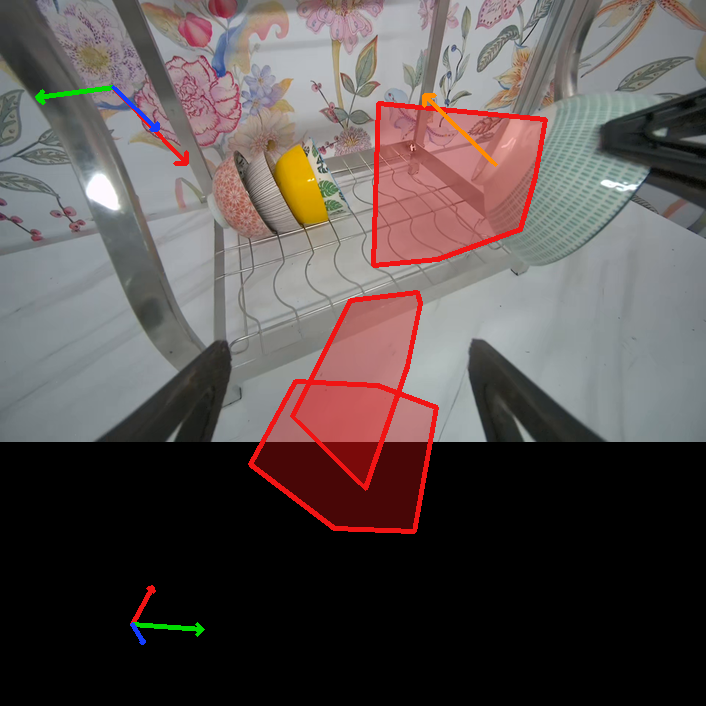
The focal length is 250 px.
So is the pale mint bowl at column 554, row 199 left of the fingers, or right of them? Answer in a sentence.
In this image, the pale mint bowl at column 554, row 199 sits on the gripper's right.

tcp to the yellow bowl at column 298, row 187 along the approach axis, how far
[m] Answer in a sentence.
Measured along the approach axis, the fingertips are short of the yellow bowl at column 298, row 187 by 0.227 m.

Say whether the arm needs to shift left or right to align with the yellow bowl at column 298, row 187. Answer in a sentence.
Measured against the claw, the yellow bowl at column 298, row 187 lies left.

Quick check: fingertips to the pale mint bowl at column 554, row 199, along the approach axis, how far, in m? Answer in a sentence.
The approach-axis offset between the TCP and the pale mint bowl at column 554, row 199 is 0.058 m.

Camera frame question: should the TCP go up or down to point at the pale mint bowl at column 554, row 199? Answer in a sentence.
In the gripper's camera frame, the direction toward the pale mint bowl at column 554, row 199 is up.

